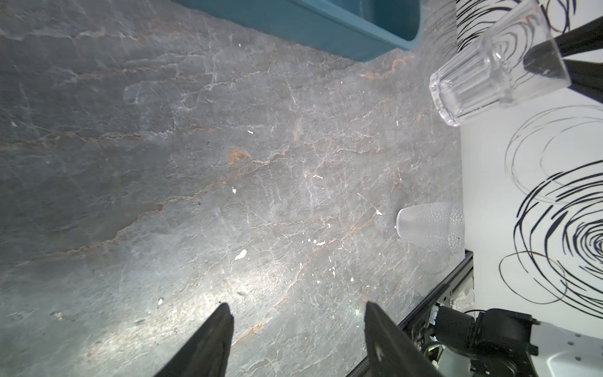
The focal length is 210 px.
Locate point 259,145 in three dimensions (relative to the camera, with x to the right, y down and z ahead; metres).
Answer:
(-0.038, -0.041, 0.200)

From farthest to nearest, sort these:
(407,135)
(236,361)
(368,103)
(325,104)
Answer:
(407,135), (368,103), (325,104), (236,361)

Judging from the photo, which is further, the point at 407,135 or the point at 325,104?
the point at 407,135

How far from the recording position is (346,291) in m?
0.278

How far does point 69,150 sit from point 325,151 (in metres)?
0.213

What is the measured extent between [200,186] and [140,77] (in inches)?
3.15

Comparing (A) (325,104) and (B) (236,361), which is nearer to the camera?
(B) (236,361)

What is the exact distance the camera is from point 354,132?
0.288 m

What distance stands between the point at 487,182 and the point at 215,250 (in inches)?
27.80

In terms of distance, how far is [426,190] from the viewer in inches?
17.01

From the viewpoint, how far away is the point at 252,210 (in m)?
0.196

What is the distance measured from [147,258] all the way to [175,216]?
0.031 metres

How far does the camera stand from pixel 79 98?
0.127 m

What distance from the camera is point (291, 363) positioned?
222 mm

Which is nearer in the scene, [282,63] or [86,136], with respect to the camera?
[86,136]

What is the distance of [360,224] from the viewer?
29.6 cm

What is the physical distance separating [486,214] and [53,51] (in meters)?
0.816

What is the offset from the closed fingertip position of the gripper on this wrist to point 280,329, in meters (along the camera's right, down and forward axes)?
(-0.018, 0.080, 0.120)

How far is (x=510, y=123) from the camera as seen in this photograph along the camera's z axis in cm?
53.1

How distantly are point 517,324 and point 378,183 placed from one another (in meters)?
0.298

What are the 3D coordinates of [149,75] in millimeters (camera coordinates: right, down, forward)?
(-106, -77, 148)

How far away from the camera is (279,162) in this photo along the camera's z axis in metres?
0.214

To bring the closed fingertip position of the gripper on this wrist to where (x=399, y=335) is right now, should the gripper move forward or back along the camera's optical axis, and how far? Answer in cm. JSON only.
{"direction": "back", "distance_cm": 2.2}

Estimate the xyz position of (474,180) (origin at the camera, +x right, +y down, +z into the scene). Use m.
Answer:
(0.490, -0.031, 0.589)

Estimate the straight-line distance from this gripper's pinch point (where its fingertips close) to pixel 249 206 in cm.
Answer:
11.6

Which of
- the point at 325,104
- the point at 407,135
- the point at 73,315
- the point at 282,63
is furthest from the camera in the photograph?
the point at 407,135

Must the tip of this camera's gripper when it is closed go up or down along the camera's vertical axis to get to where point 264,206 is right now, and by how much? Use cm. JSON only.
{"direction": "up", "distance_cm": 3.8}
